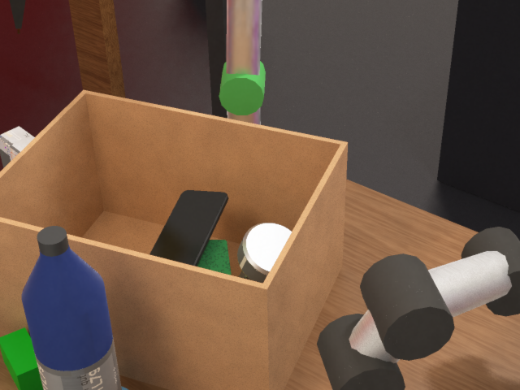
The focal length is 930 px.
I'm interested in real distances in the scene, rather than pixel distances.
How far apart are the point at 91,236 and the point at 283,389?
1.380ft

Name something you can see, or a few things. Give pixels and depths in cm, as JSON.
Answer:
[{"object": "phone", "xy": [190, 226], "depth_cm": 123.5}]

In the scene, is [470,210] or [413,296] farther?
[470,210]

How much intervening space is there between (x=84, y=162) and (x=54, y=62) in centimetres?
202.7

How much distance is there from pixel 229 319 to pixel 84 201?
435 millimetres

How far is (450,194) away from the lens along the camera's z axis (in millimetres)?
2664

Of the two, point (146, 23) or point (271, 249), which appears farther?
point (146, 23)

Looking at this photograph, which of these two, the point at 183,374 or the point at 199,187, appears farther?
the point at 199,187

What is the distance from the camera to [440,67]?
10.612 ft

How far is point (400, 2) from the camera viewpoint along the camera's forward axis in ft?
11.91

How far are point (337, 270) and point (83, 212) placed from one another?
39.5 centimetres

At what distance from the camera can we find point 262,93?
4.545 ft

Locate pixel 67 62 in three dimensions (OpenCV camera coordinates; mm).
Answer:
(-683, -472, 3314)

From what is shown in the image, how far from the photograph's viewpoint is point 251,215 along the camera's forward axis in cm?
136.7

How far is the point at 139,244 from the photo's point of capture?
141.3 centimetres

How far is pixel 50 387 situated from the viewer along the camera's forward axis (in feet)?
3.41

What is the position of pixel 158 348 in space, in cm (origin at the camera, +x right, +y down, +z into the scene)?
(-12.4, 18.8, 114.7)

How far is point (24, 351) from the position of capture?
1189 millimetres
